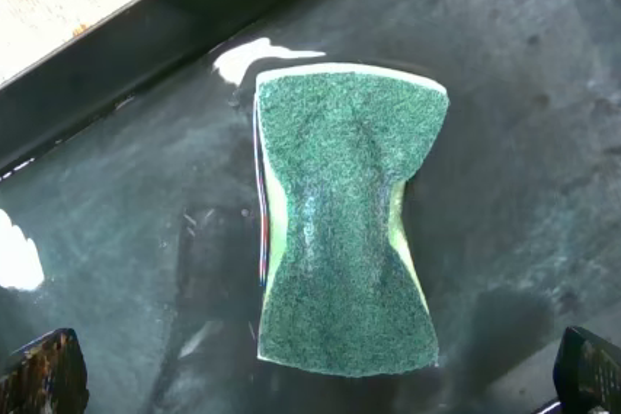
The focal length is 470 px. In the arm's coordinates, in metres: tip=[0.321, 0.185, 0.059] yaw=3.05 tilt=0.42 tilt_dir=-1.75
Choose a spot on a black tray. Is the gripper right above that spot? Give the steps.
Black tray: pixel (585, 225)
Going straight down, the gripper lands at: (314, 307)
Error right in the picture ≈ 0.096 m
Error up in the picture ≈ 0.019 m
Picture right, in the arm's axes = (cos(yaw), sin(yaw)) = (cos(3.05), sin(3.05)) = (-0.996, 0.091)
Picture up, in the arm's axes = (-sin(yaw), cos(yaw)) = (-0.091, -0.996)
Move = error right × picture right + error up × picture up = 0.096 × (-0.996, 0.091) + 0.019 × (-0.091, -0.996) = (-0.097, -0.010) m
Target = tip + move = (0.321, 0.185) + (-0.097, -0.010) = (0.224, 0.175) m
Distance to move = √((-0.097)² + (-0.010)²) = 0.098 m
Lined up (within 0.02 m)? 0.098 ≥ 0.02, so no
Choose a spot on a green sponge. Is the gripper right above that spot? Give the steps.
Green sponge: pixel (348, 115)
Going straight down, the gripper lands at: (314, 307)
Error right in the picture ≈ 0.008 m
Error up in the picture ≈ 0.052 m
Picture right, in the arm's axes = (cos(yaw), sin(yaw)) = (cos(3.05), sin(3.05)) = (-0.996, 0.091)
Picture up, in the arm's axes = (-sin(yaw), cos(yaw)) = (-0.091, -0.996)
Move = error right × picture right + error up × picture up = 0.008 × (-0.996, 0.091) + 0.052 × (-0.091, -0.996) = (-0.013, -0.051) m
Target = tip + move = (0.321, 0.185) + (-0.013, -0.051) = (0.308, 0.134) m
Distance to move = √((-0.013)² + (-0.051)²) = 0.053 m
Lined up (within 0.02 m)? 0.053 ≥ 0.02, so no
